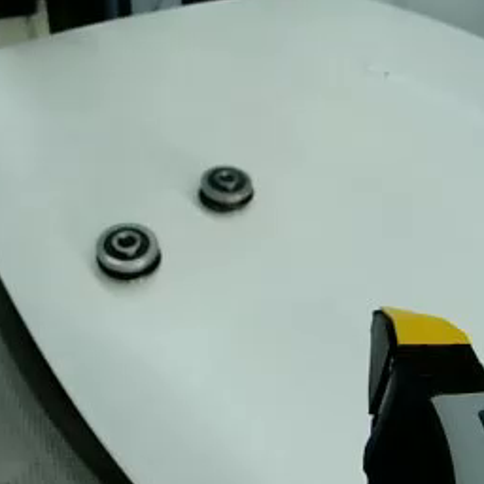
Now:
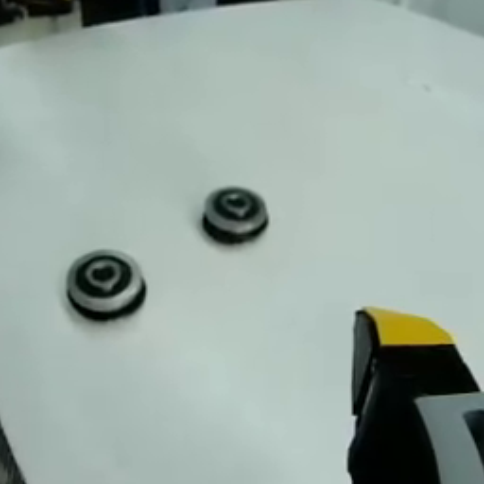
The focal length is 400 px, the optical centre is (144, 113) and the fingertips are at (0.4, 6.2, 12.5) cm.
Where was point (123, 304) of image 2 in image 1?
[144, 266]
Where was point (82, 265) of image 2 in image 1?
[108, 235]
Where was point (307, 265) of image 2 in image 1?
[291, 228]
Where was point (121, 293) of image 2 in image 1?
[142, 258]
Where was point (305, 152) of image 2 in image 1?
[280, 134]
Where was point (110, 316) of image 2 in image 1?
[133, 277]
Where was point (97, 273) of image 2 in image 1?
[121, 241]
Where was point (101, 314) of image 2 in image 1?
[126, 275]
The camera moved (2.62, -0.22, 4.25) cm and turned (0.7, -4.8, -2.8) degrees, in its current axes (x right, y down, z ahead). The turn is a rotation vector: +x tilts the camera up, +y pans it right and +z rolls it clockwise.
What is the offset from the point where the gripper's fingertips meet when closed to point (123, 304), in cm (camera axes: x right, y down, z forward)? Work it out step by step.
Match in image 1: (144, 266)
Lens distortion: large, but it has little effect on this depth
With the camera's turn undone = (144, 266) rotated by (-0.7, 4.8, 2.8) degrees = (170, 273)
Parallax in x = 170 - 123 = 47 px
Pixels from centre = 170 - 144 = 26 px
Depth = (focal length · move right - pixels from centre · move ahead) / parallax = (400 · 2.62 - 26 · 4.25) / 47 = (1048 - 110.5) / 47 = 937.5 / 47 = 19.9 cm
Right of the camera ≈ -1.1 cm
Down from the camera ≈ 10.3 cm
Offset = (right, down, depth) - fingertips = (-1.1, 10.3, 19.9) - (0.4, 6.2, 12.5) = (-1.5, 4.1, 7.4) cm
Would closing now pinch that exact spot? no
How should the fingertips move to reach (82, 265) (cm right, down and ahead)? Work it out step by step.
Match in image 1: (108, 235)
Lens distortion: large, but it has little effect on this depth
With the camera's turn undone = (108, 235) rotated by (-0.7, 4.8, 2.8) degrees = (135, 239)
Parallax in x = 135 - 82 = 53 px
Pixels from centre = 135 - 144 = -9 px
Depth = (focal length · move right - pixels from centre · move ahead) / parallax = (400 · 2.62 - (-9) · 4.25) / 53 = (1048 - (-38.25)) / 53 = 1086.25 / 53 = 20.5 cm
Right of the camera ≈ -3.4 cm
Down from the camera ≈ 8.3 cm
Offset = (right, down, depth) - fingertips = (-3.4, 8.3, 20.5) - (0.4, 6.2, 12.5) = (-3.8, 2.1, 8.0) cm
Would closing now pinch that exact spot? no
